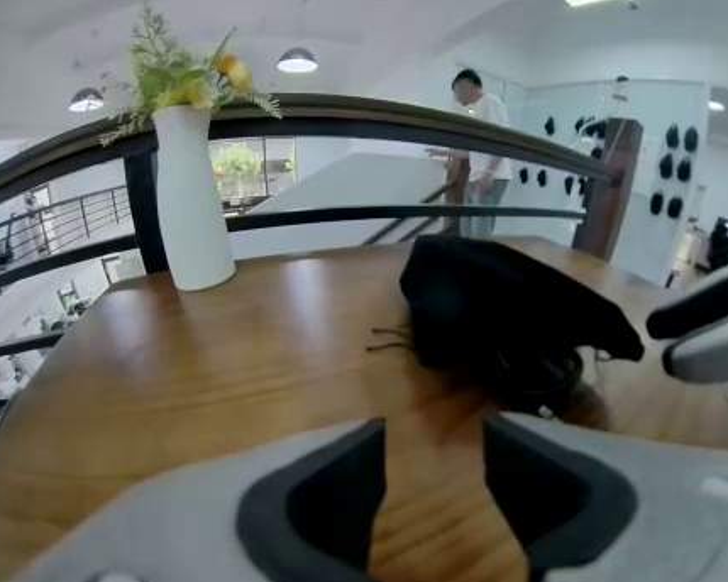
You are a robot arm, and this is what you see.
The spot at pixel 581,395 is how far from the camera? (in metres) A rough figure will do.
Approximately 0.15m.
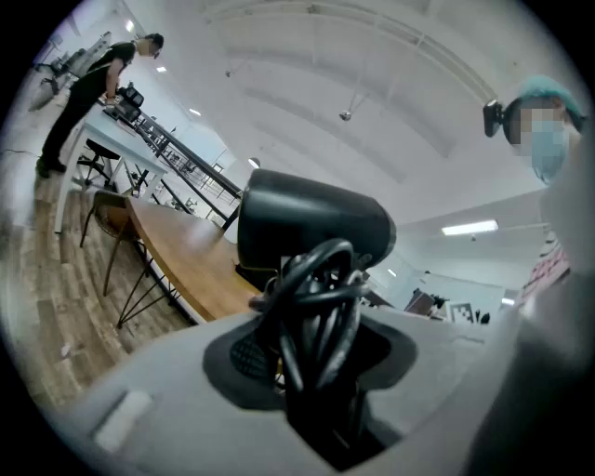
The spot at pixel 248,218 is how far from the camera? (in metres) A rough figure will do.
Approximately 0.09m.
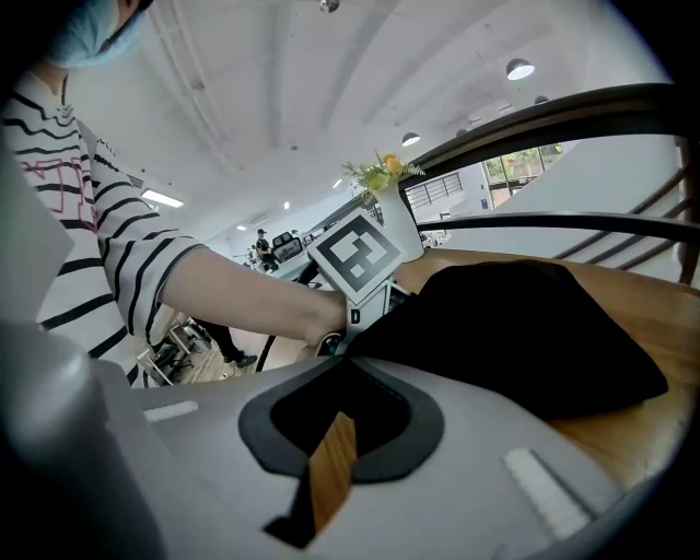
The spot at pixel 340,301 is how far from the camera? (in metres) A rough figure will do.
Approximately 0.15m.
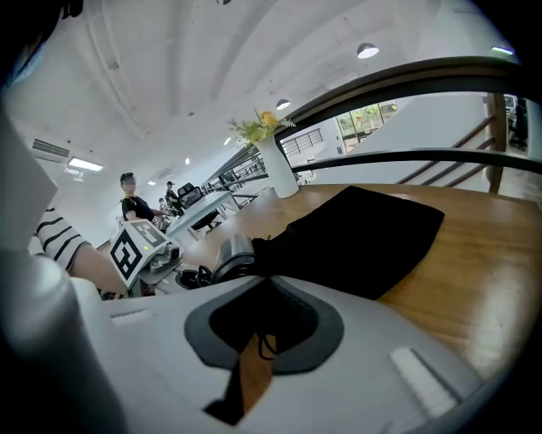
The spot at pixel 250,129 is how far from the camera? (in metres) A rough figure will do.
Approximately 0.40m.
